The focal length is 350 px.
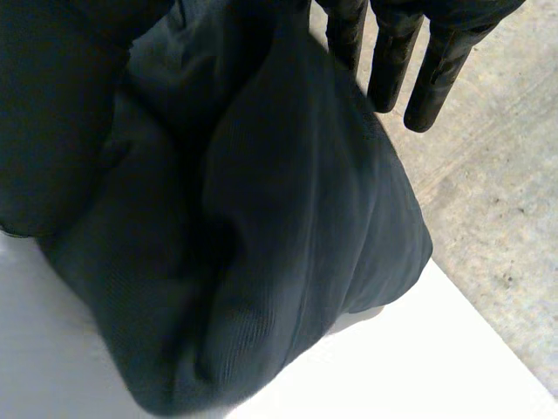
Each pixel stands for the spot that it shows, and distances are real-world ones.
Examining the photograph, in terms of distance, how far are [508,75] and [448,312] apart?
0.463 meters

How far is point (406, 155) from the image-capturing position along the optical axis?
27.09 inches

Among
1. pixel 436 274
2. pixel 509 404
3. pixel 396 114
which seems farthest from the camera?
pixel 396 114

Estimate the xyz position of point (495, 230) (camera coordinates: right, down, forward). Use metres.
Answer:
(0.383, 0.042, 0.594)

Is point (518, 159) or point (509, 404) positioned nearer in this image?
point (509, 404)

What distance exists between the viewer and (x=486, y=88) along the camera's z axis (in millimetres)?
623

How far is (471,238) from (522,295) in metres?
0.118

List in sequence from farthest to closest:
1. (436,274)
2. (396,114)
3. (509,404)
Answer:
(396,114), (436,274), (509,404)

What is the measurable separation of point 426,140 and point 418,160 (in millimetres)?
40

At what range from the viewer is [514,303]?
1.869ft

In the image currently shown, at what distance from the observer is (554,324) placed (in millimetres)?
540

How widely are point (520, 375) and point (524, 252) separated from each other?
0.696 ft

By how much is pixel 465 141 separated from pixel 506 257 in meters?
0.219

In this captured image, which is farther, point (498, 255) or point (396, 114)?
point (396, 114)

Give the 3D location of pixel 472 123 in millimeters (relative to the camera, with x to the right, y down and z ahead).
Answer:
(363, -154, 630)

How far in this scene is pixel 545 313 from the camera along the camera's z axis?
547 mm

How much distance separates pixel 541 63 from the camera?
582 mm

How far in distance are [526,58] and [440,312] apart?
508 mm

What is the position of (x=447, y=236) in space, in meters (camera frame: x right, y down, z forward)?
(0.319, 0.055, 0.635)

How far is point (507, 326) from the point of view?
572 mm

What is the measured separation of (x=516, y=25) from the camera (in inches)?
23.88

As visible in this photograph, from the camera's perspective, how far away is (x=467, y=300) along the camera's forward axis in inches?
23.55
